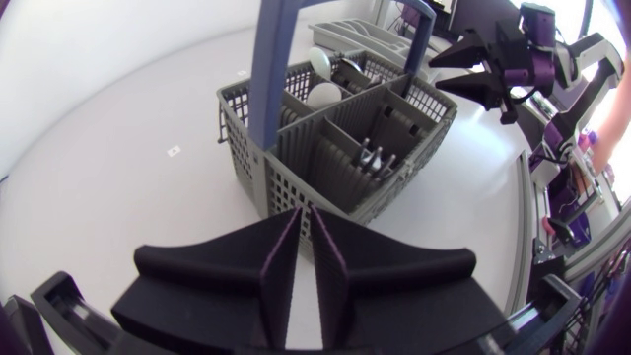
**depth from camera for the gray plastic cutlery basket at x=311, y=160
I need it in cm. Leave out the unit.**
20.0

